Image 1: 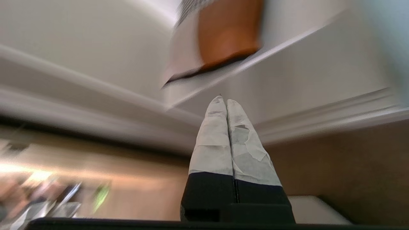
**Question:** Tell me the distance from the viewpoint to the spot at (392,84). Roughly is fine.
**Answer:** Around 70cm.

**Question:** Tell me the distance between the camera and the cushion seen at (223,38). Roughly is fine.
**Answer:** The camera is 55cm from the cushion seen at (223,38).

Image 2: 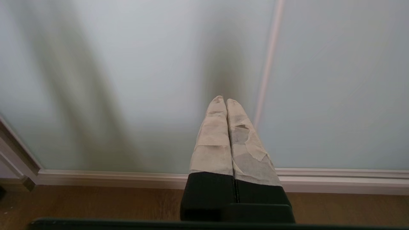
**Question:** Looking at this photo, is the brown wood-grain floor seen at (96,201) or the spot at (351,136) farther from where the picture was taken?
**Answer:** The brown wood-grain floor seen at (96,201).

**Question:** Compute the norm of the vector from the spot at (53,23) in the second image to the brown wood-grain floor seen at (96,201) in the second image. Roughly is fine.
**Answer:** About 68cm.

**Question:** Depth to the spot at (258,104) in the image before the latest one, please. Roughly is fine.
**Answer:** Estimated at 111cm.

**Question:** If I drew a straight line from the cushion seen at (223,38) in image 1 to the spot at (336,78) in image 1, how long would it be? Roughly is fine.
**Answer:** roughly 61cm

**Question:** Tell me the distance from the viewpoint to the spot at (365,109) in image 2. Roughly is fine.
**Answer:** Roughly 59cm.

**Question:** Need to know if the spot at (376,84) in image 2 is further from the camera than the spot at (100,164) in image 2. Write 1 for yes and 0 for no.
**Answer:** 0

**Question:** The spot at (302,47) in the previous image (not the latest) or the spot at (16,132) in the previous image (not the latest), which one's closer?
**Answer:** I'd say the spot at (16,132) in the previous image (not the latest).

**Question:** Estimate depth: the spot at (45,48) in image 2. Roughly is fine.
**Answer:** It's roughly 51cm from the lens.

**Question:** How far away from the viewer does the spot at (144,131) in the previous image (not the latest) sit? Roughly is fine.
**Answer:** Roughly 86cm from the viewpoint.

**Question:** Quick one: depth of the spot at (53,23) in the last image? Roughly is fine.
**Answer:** Approximately 47cm.

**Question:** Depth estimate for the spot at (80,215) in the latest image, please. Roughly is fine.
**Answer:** About 77cm from the camera.

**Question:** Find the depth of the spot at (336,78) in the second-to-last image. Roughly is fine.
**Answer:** Depth: 88cm.

